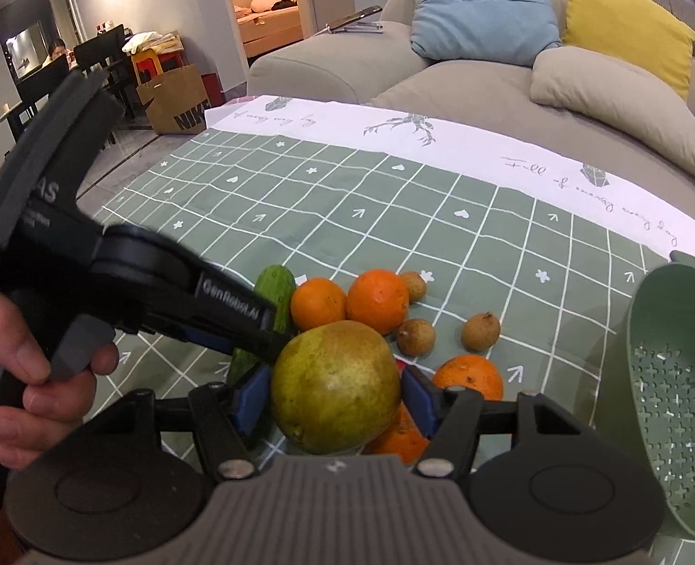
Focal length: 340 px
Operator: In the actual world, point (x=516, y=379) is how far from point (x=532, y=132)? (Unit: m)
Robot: ~0.427m.
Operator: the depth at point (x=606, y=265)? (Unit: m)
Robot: ~0.263m.
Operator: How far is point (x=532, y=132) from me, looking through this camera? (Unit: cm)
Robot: ~44.7cm.
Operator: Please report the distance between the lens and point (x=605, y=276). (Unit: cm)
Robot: ~25.6cm.
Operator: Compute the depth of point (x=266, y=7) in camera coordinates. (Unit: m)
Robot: ~3.175m.
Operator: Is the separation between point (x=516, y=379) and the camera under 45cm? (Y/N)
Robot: Y.
